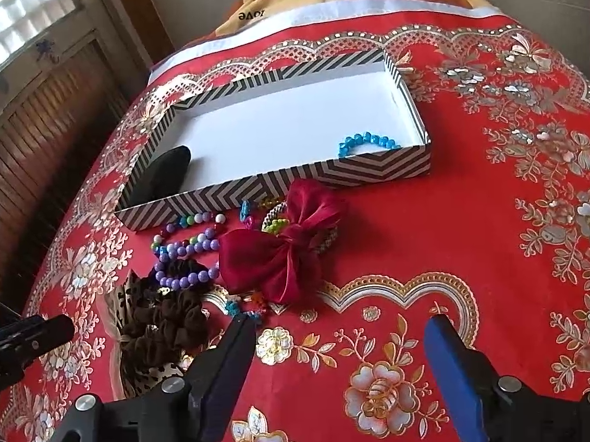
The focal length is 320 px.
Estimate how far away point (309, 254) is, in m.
0.234
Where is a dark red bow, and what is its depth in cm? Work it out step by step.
Pixel: (281, 265)
Edge pixels: (231, 291), (343, 205)
Apparent span = sqrt((343 - 231)^2 + (291 - 205)^2) = 141 px
True span: about 10.5 cm
Depth = focal length * true span / apparent span = 320 * 10.5 / 141 = 23.8 cm
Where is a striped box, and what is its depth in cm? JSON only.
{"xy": [409, 161], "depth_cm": 26.2}
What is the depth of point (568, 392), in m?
0.150
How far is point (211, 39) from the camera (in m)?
0.508
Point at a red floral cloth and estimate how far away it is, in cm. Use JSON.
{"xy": [542, 232], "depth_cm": 22.1}
